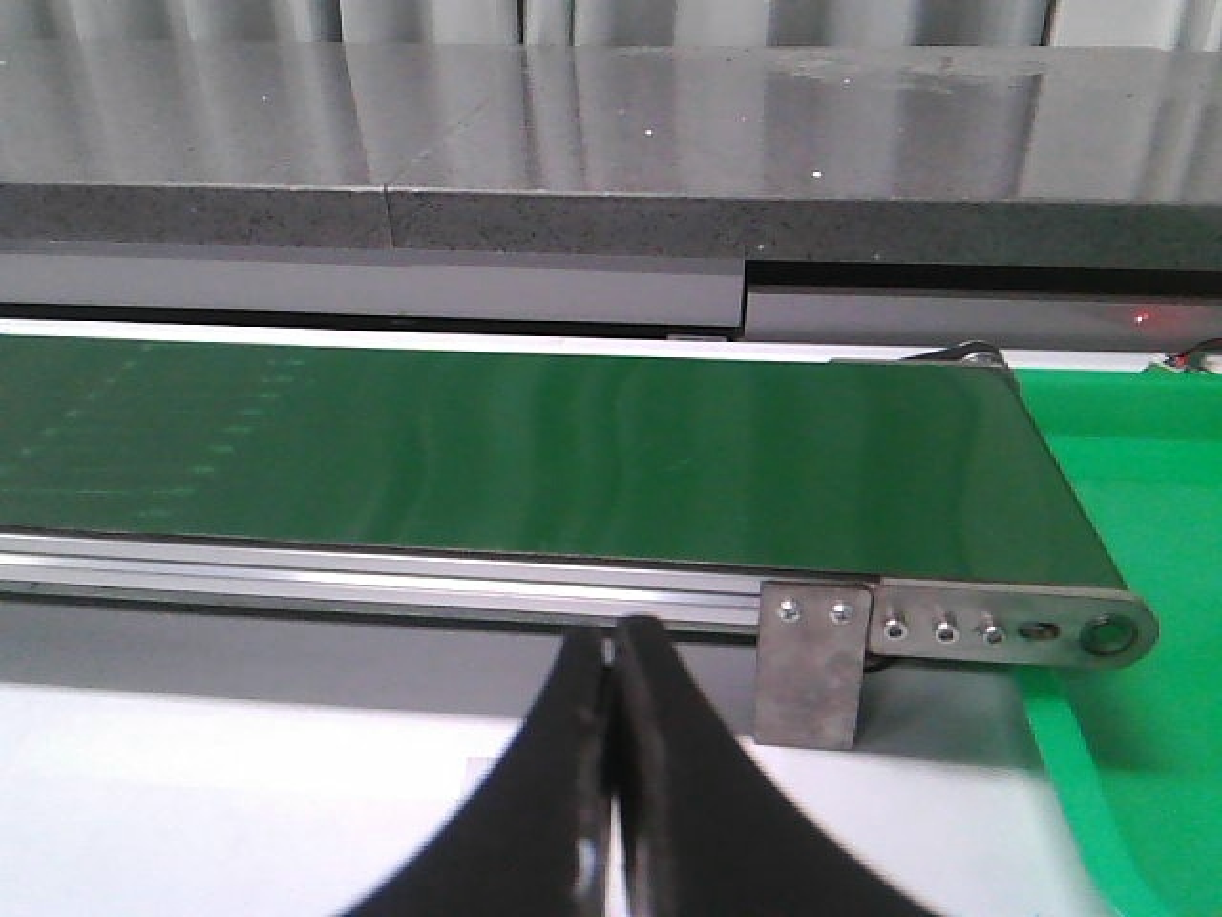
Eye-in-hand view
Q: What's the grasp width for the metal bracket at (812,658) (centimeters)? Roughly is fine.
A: 3 cm
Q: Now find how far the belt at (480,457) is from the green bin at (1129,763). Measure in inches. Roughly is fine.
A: 10 in
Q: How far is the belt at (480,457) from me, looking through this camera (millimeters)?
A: 352 mm
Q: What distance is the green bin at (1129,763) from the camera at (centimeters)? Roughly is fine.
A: 30 cm
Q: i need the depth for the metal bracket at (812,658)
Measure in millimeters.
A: 297 mm
